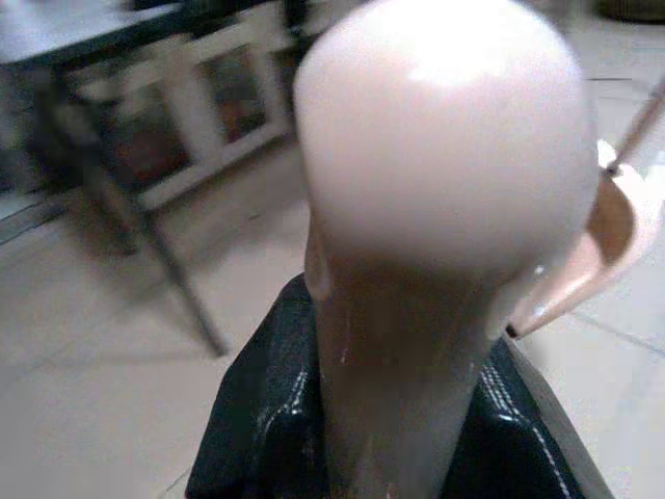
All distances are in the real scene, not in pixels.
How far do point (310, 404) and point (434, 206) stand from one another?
33 millimetres

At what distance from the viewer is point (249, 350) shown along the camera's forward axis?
0.07 metres

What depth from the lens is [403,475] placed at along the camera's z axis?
2.40 inches

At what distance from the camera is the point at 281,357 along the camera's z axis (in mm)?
61

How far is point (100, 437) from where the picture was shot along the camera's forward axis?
824 millimetres

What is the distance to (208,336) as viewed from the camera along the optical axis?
929 mm

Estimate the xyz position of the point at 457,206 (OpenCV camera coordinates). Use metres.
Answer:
(0.018, -0.006, 0.062)

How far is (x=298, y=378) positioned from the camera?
2.29 inches

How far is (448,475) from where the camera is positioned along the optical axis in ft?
0.20

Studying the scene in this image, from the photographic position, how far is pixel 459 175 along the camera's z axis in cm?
6.2

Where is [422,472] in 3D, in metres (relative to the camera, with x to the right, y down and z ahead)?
(0.013, 0.032, 0.061)

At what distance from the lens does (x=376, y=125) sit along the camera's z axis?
0.206ft

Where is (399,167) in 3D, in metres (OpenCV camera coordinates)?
(0.009, -0.012, 0.062)
